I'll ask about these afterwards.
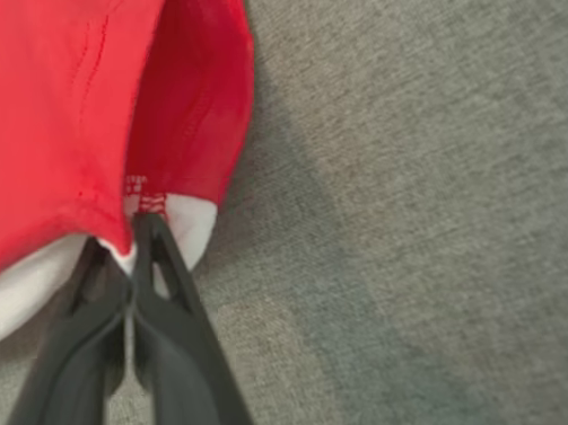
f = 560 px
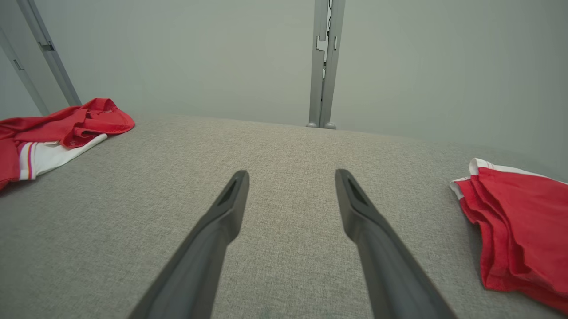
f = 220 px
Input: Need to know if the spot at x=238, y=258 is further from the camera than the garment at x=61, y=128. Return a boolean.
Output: false
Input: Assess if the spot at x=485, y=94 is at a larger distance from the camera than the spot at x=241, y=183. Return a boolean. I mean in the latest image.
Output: true
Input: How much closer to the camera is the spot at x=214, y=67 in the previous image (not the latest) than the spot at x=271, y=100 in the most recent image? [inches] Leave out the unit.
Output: 20.1
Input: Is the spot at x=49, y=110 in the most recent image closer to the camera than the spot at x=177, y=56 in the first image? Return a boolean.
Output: false
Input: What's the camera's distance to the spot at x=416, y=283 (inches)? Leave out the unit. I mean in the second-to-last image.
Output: 4.5
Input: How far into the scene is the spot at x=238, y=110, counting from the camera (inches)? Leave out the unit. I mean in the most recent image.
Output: 26.6
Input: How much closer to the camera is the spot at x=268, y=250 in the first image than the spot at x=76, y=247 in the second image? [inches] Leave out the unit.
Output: 2.3
